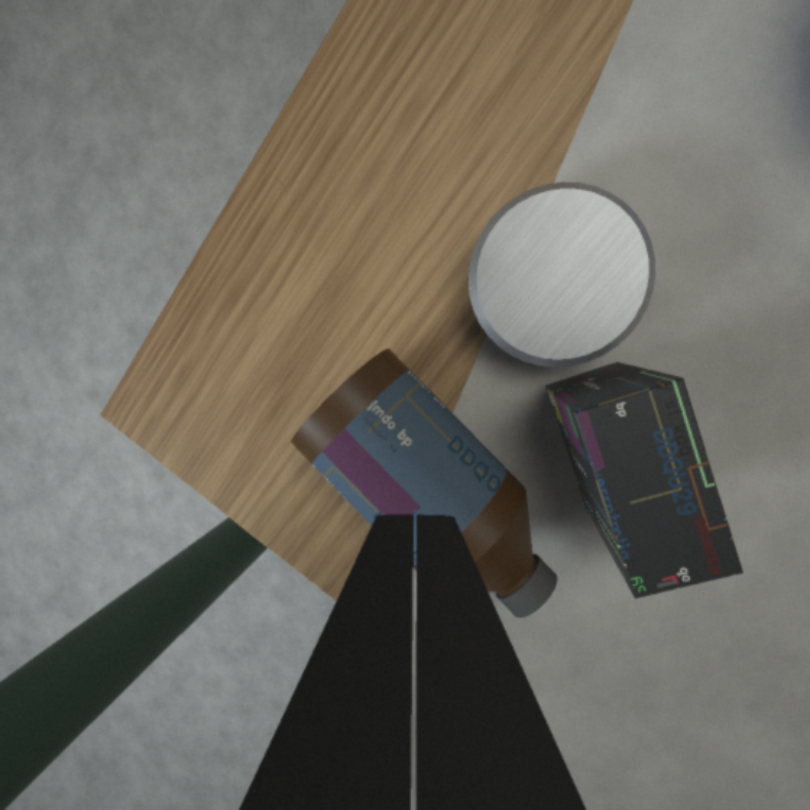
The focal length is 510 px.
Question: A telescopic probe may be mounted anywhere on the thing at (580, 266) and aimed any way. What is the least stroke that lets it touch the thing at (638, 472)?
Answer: 0.8 centimeters.

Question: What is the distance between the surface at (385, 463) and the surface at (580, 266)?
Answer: 12.6 centimeters.

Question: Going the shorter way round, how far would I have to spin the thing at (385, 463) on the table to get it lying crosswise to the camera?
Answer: 45 deg.

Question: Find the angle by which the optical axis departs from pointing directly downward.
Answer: 12 deg.

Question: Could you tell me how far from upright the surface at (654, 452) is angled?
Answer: 90 deg.

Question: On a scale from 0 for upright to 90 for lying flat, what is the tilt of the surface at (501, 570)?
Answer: 52 deg.

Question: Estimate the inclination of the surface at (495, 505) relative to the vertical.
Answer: 47 deg.

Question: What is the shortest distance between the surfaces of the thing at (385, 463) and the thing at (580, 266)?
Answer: 3.9 centimeters.

